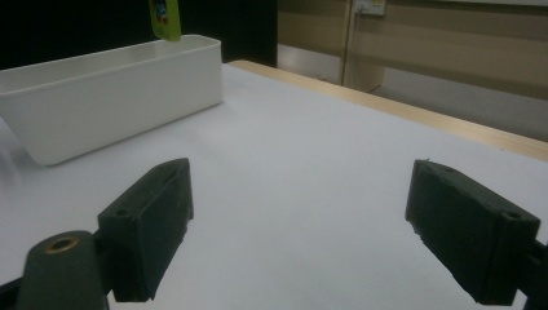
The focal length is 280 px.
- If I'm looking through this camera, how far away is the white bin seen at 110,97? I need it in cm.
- About 34.0 cm.
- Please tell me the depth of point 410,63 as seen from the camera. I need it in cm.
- About 158.0 cm.
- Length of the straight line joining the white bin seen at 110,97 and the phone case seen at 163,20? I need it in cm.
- About 12.3 cm.
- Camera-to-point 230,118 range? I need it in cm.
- About 42.2 cm.
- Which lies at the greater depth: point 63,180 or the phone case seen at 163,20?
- The phone case seen at 163,20.
